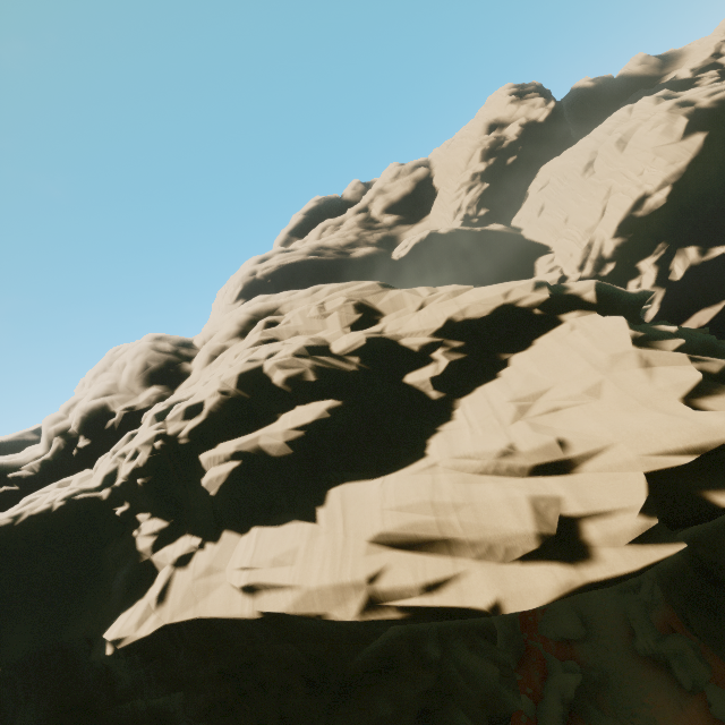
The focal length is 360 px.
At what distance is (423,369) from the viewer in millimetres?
13250

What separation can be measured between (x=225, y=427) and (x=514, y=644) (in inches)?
846

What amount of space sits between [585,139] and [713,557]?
6043 cm

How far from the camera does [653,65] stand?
7556 centimetres

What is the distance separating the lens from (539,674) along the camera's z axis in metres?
20.2

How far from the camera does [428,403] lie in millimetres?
12344

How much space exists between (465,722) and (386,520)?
6526 millimetres

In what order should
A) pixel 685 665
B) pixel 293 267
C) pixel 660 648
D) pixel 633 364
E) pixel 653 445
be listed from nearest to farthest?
pixel 653 445
pixel 633 364
pixel 685 665
pixel 660 648
pixel 293 267

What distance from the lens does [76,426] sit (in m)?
20.6

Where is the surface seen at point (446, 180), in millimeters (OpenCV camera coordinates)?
(16617, -35799, 71375)

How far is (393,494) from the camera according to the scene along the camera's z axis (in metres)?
9.25

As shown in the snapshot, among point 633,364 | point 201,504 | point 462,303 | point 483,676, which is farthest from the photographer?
point 462,303

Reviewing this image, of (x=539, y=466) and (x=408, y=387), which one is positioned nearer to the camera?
(x=539, y=466)

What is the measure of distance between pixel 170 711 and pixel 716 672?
22251 mm

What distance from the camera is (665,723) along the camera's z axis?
633 inches

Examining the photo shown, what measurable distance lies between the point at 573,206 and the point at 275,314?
51.3 m

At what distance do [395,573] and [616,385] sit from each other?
24.0ft

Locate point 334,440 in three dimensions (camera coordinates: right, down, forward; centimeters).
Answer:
(-93, 260, 1215)

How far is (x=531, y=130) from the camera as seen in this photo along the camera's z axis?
217 feet

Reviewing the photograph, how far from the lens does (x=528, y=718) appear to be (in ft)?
57.5

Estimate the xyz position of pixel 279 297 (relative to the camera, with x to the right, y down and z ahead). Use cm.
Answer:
(-514, -402, 2238)

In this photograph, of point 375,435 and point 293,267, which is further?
point 293,267

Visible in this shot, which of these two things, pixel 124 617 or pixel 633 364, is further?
pixel 124 617
